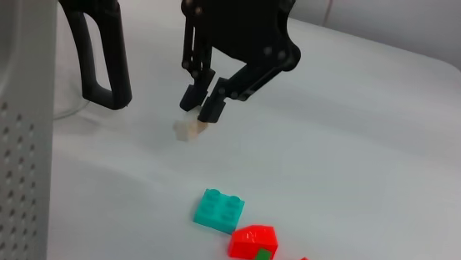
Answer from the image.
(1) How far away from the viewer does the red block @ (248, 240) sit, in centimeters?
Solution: Depth: 33.8 cm.
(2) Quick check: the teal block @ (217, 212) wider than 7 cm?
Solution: no
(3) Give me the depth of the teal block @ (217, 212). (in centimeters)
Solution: Close to 36.1 cm.
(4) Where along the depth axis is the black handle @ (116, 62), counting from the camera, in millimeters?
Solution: The black handle @ (116, 62) sits about 388 mm away.
